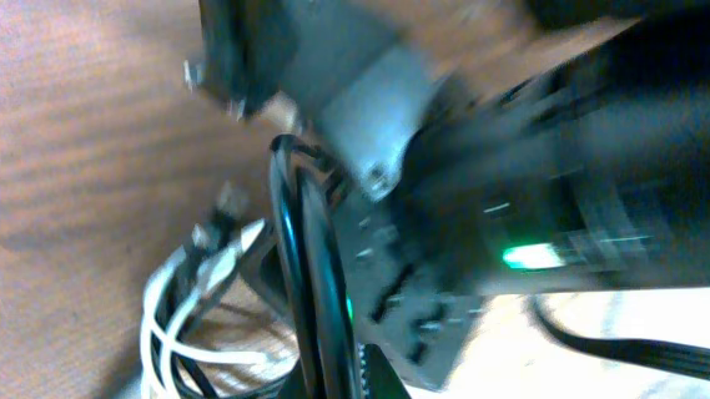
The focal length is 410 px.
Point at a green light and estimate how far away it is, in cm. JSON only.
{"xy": [533, 256], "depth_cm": 9.1}
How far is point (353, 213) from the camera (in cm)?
11.6
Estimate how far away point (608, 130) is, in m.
0.073
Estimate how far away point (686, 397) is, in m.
0.280
